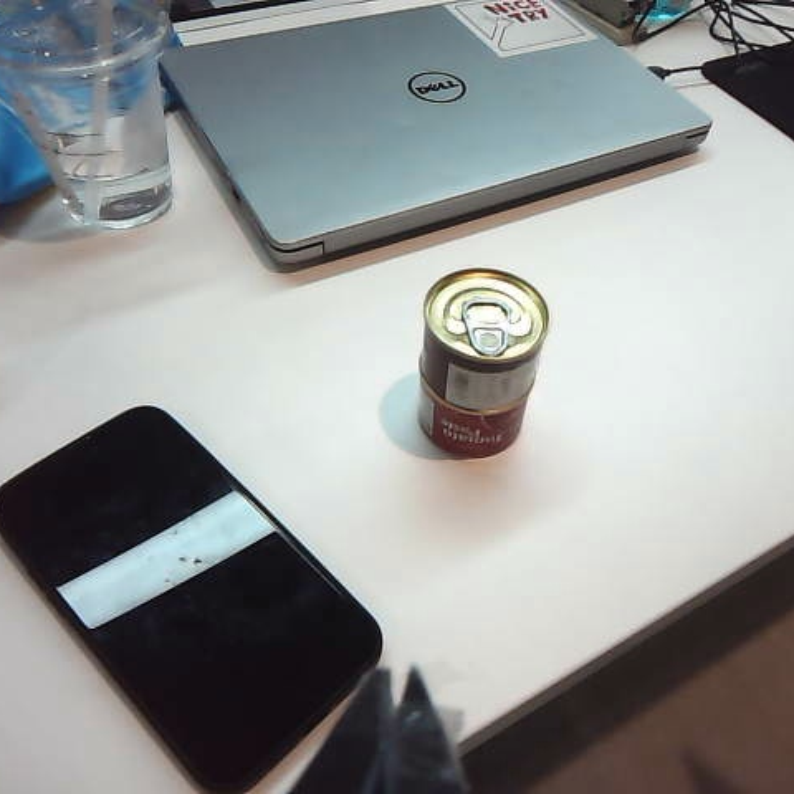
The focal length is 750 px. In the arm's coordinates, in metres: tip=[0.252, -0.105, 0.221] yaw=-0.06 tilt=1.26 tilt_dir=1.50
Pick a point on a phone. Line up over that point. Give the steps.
Phone: at (229, 636)
Where the gripper would land: below the image
Offset right in the image ≈ -0.074 m
Offset up in the image ≈ 0.091 m
Image right, in the arm's axes = (cos(yaw), sin(yaw)) = (cos(-0.06), sin(-0.06)) = (0.998, -0.060)
Image up, in the arm's axes = (-sin(yaw), cos(yaw)) = (0.060, 0.998)
Move = offset right × image right + offset up × image up = -0.074 × (0.998, -0.060) + 0.091 × (0.060, 0.998) = (-0.068, 0.095) m
Target = tip + move = (0.252, -0.105) + (-0.068, 0.095) = (0.184, -0.010) m
Distance to move = √((-0.068)² + 0.095²) = 0.117 m
Lined up before the move (within 0.02 m)? 0.117 ≥ 0.02, so no
